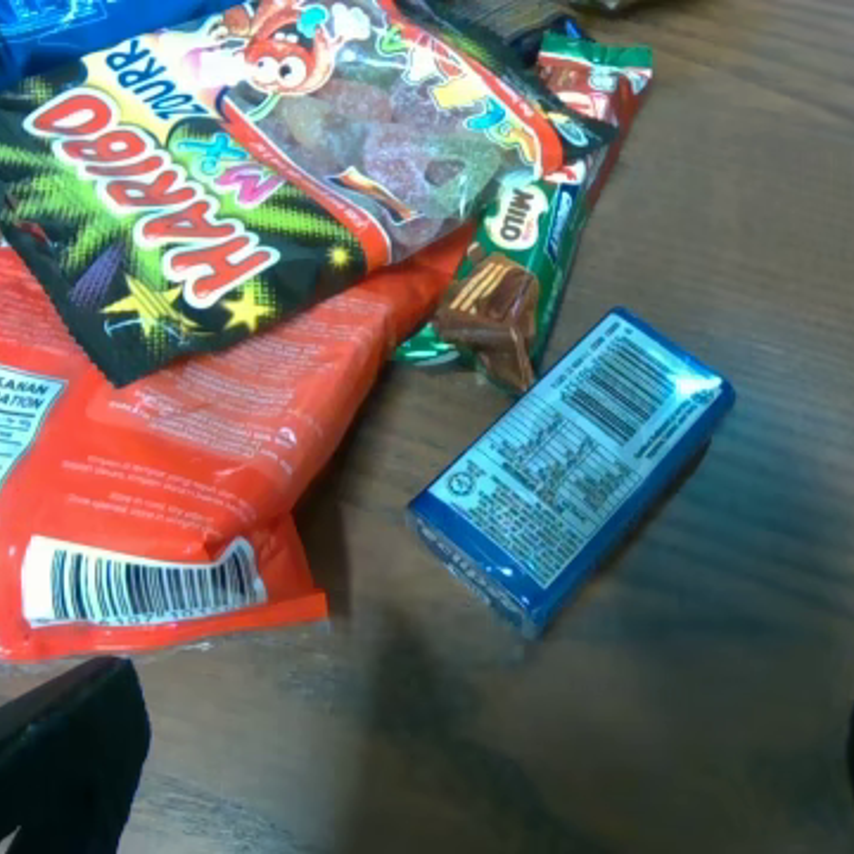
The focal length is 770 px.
Question: Which way, left or right, should the Haribo bag located at [236, 162] be dragged across the image to reach the small blue box located at [537, 499]?
A) right B) left
Answer: A

Question: With the gripper camera view in mind, would the small blue box located at [537, 499] be narrower than 1 inch?
A) Yes B) No
Answer: B

Question: Judging by the image, which way, down or up, should the small blue box located at [537, 499] go to reach the Haribo bag located at [236, 162]?
A) down B) up
Answer: B

